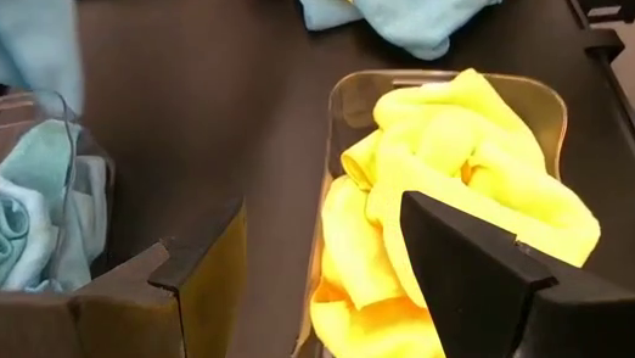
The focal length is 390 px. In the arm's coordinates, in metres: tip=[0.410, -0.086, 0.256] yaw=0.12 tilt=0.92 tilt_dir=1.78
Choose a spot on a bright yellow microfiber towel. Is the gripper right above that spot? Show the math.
Bright yellow microfiber towel: at (451, 149)
Where the gripper would land: (336, 319)
Gap right in the image ~ 0.081 m
Gap up in the image ~ 0.094 m
Image right, in the arm's axes = (cos(yaw), sin(yaw)) = (cos(0.12), sin(0.12)) = (0.993, 0.120)
Image up, in the arm's axes = (-sin(yaw), cos(yaw)) = (-0.120, 0.993)
Move = gap right * image right + gap up * image up = 0.081 * (0.993, 0.120) + 0.094 * (-0.120, 0.993) = (0.069, 0.103) m
New position = tip + move = (0.410, -0.086) + (0.069, 0.103) = (0.479, 0.017) m
Length of the move = sqrt(0.069**2 + 0.103**2) = 0.124 m
Lined up (within 0.02 m)? 0.124 >= 0.02, so no
